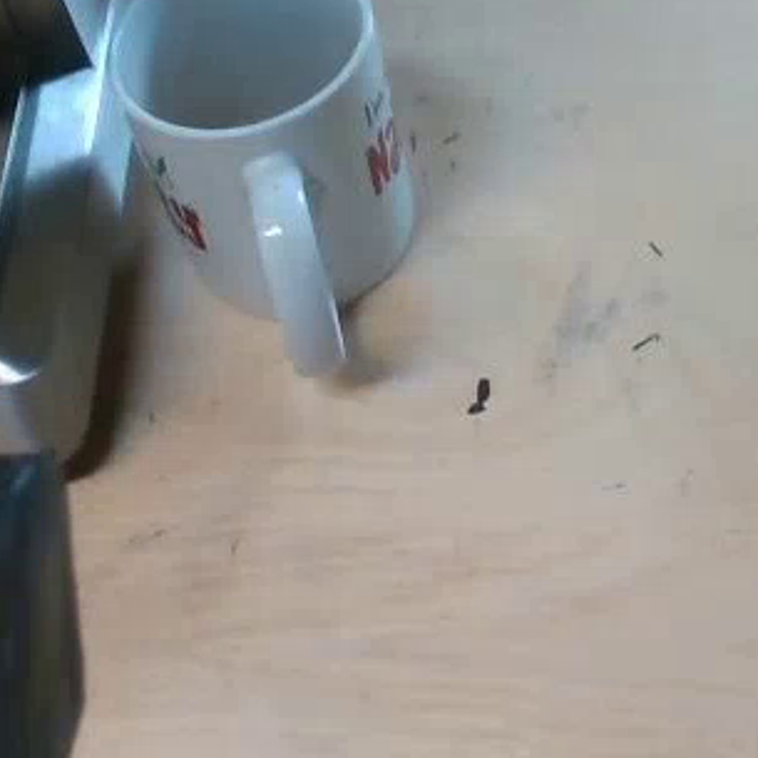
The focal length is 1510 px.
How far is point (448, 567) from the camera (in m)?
0.443
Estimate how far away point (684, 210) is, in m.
0.515
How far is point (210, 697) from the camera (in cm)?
42.6
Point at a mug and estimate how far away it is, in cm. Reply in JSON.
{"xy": [247, 55], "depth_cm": 50.3}
